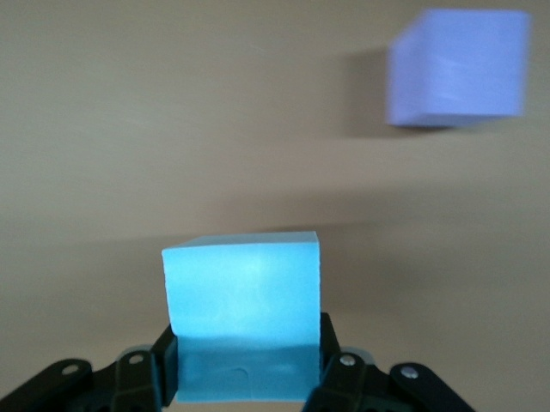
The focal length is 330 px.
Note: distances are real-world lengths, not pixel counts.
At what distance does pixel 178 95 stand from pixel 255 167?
0.265ft

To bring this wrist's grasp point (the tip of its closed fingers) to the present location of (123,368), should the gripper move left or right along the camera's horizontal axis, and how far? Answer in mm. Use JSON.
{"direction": "left", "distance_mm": 40}

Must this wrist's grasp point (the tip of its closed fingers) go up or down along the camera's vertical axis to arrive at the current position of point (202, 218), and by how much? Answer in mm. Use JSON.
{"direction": "up", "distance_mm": 51}

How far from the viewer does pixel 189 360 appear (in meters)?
0.13

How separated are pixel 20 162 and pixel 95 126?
6.6 centimetres

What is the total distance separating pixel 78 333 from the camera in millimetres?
273

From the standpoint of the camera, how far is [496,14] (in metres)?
0.20

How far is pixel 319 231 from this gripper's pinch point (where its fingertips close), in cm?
12.4

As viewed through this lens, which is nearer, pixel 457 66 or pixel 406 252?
pixel 457 66

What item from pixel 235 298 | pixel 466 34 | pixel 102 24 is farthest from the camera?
pixel 102 24

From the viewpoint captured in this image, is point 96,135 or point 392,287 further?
point 392,287

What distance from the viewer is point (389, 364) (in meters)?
0.29

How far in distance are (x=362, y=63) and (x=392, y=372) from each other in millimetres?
224

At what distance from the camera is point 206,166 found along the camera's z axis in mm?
262

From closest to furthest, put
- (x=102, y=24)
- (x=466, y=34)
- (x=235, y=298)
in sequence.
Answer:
(x=235, y=298), (x=466, y=34), (x=102, y=24)

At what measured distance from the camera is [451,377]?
0.29 m

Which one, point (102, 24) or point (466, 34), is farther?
point (102, 24)

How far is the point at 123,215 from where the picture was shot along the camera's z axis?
0.26m

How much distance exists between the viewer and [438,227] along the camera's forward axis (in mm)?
276

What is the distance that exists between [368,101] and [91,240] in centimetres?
24.6

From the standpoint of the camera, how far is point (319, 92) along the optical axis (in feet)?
0.85

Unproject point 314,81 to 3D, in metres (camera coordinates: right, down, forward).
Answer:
(0.029, -0.097, 0.257)

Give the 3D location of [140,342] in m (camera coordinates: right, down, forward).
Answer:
(-0.114, 0.113, 0.276)

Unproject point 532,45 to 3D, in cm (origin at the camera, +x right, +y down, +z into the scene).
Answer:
(20.2, -12.9, 26.2)

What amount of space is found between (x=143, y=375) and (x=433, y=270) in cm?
24.8

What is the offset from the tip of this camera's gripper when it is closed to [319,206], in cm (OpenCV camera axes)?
(4.5, -6.0, 10.6)

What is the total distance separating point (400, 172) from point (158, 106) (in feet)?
0.65
